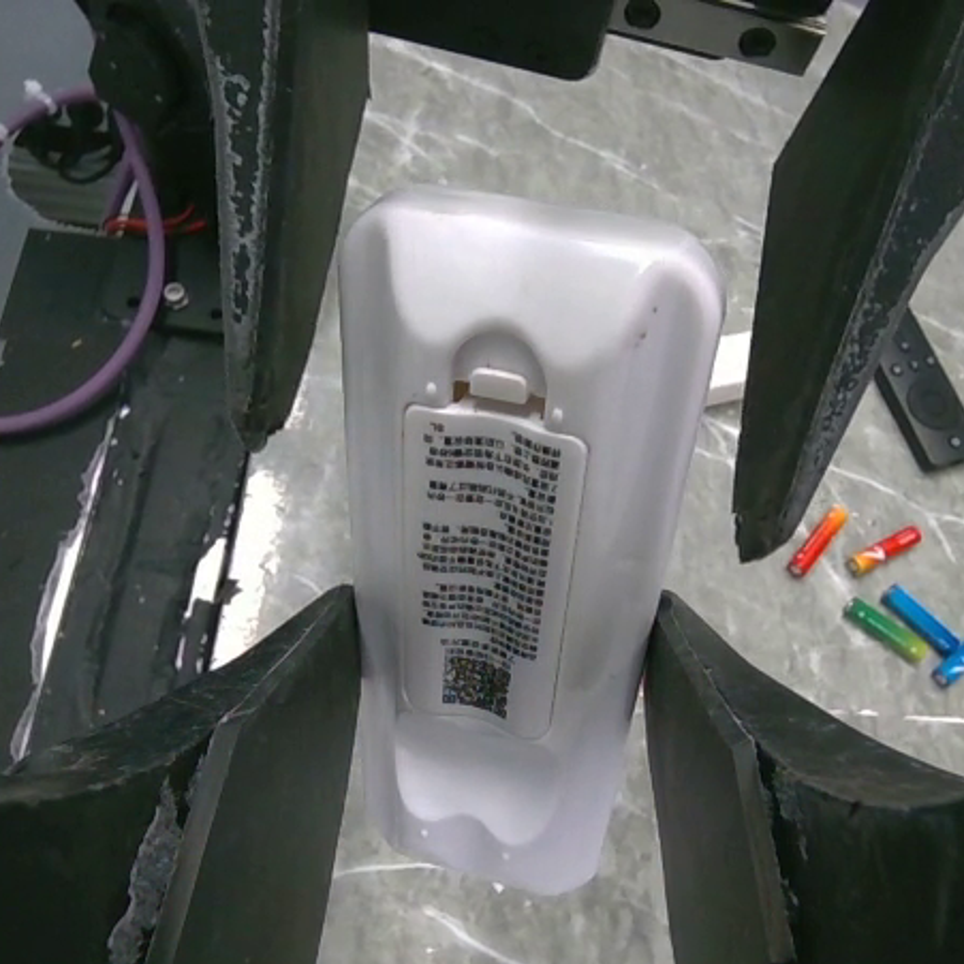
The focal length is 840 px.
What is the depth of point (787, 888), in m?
0.06
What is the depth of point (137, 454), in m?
0.39
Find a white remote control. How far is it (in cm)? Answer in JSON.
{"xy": [526, 428], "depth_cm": 10.4}
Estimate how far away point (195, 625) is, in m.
0.37
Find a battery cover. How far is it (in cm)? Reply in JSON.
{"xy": [484, 535], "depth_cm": 11.5}
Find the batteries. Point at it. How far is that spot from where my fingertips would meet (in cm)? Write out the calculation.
Where the fingertips would meet: pixel (500, 613), depth ≈ 14.9 cm
Batteries: pixel (879, 625), depth ≈ 41.7 cm
Ahead = object depth − fingertip depth = 41.7 − 14.9 = 26.8 cm
Right of the fingertips ≈ 17.9 cm
Down from the fingertips ≈ 4.0 cm
Distance = √(ahead² + right² + down²) = √(26.8² + 17.9² + 4.0²) = 32.5 cm
